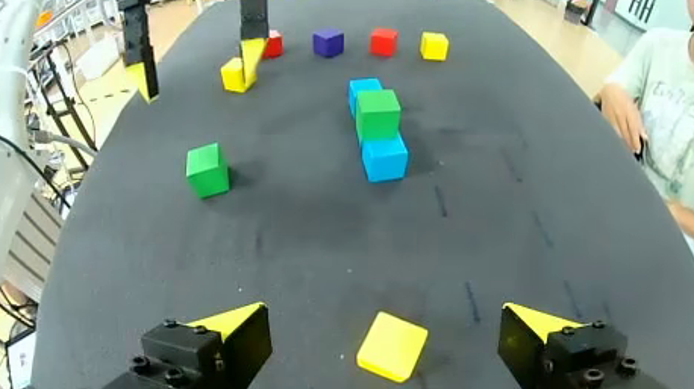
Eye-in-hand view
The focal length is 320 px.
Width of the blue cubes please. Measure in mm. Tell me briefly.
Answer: A gripper closing on the blue cubes needs an opening of about 34mm.
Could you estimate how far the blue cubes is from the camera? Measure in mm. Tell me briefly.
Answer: The z-distance from the camera to the blue cubes is 249mm.
